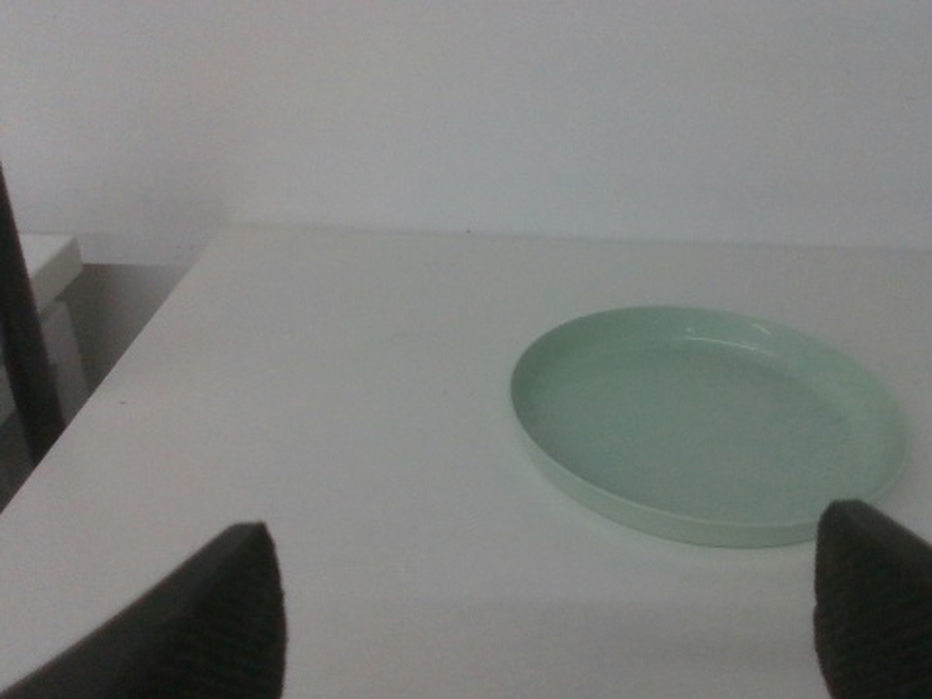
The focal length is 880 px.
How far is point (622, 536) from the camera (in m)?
0.35
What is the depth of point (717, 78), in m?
0.57
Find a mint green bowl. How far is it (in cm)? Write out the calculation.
Position in the image: (707, 424)
Edges: (511, 394), (903, 459)
Apparent size = √((903 - 511)² + (459 - 394)²) = 397 px
Real size ≈ 18.1 cm
Depth = focal length × real size / apparent size = 880 × 18.1 / 397 = 40.1 cm
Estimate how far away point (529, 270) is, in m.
0.59
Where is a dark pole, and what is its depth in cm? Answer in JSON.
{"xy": [16, 329], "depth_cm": 39.8}
